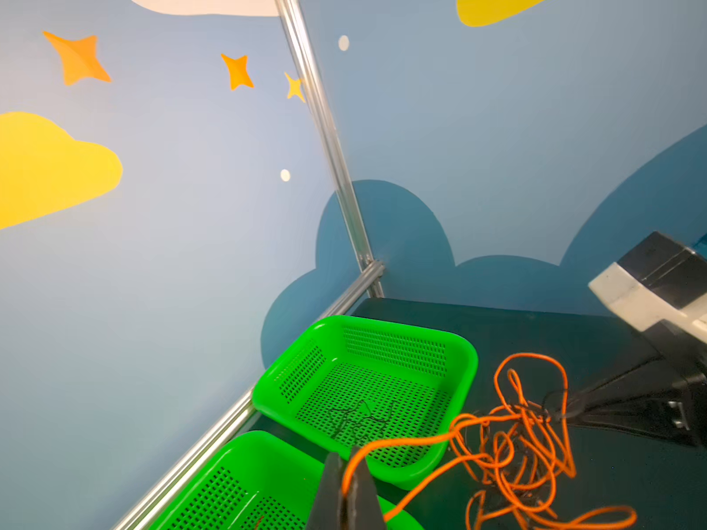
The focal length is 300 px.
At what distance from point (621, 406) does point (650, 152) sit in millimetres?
457

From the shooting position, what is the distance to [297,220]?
2.333ft

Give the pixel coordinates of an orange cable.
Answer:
[411, 441]

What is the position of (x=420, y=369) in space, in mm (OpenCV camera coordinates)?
(129, 193, 569)

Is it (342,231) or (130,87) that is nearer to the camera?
(130,87)

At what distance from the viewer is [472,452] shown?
428 millimetres

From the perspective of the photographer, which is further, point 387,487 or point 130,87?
point 130,87

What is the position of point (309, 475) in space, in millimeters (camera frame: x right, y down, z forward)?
(-60, 263, 377)

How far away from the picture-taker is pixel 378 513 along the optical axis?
0.063 m

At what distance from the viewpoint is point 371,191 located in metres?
0.785

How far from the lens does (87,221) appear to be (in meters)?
0.412

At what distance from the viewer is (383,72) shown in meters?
0.645

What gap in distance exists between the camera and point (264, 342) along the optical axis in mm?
645

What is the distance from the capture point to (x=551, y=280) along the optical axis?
0.649 metres

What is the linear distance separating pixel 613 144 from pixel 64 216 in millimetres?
828

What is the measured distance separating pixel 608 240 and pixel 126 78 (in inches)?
33.20

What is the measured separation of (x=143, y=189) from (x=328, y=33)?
0.489 metres

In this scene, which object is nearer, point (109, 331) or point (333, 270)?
point (109, 331)
